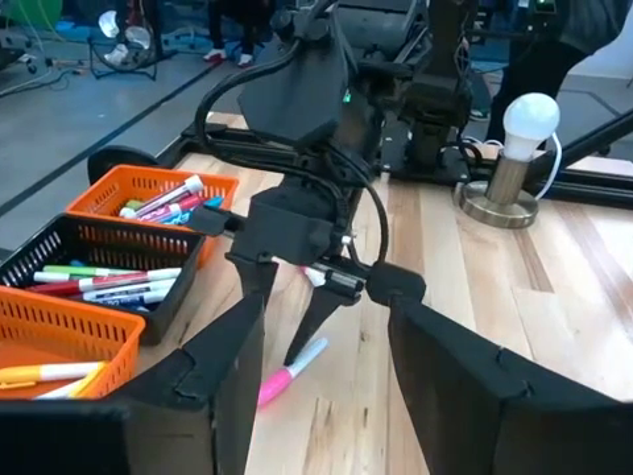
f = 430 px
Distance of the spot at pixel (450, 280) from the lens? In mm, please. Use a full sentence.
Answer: Relative to the camera, the spot at pixel (450, 280) sits at a depth of 456 mm.
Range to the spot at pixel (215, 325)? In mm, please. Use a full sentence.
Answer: The z-distance from the camera to the spot at pixel (215, 325) is 84 mm.
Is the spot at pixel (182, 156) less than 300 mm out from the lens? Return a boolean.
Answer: false
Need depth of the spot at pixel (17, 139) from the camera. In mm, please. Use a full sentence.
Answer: The spot at pixel (17, 139) appears at a camera distance of 2620 mm.
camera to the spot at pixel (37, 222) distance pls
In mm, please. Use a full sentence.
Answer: The camera is separated from the spot at pixel (37, 222) by 1900 mm.
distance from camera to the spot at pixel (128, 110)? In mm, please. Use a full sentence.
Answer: The range from the camera to the spot at pixel (128, 110) is 3162 mm.
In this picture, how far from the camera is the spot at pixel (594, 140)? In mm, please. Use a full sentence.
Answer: By my estimate, the spot at pixel (594, 140) is 567 mm from the camera.
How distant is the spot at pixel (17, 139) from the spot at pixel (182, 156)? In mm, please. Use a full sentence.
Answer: Measured point to point, the spot at pixel (182, 156) and the spot at pixel (17, 139) are 2665 mm apart.
